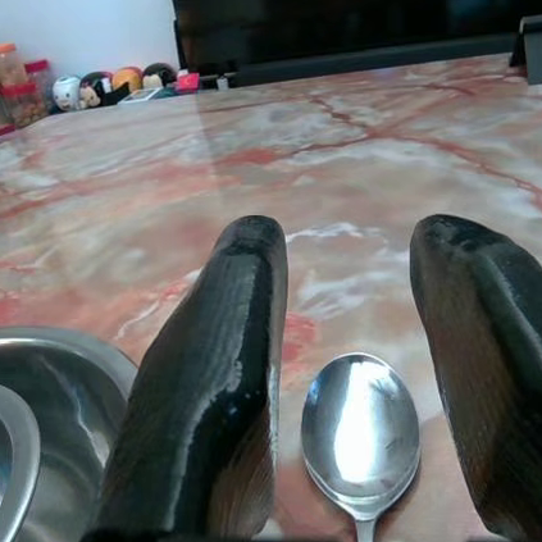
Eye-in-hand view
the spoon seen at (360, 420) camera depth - 17 cm.
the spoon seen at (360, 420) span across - 4 cm.
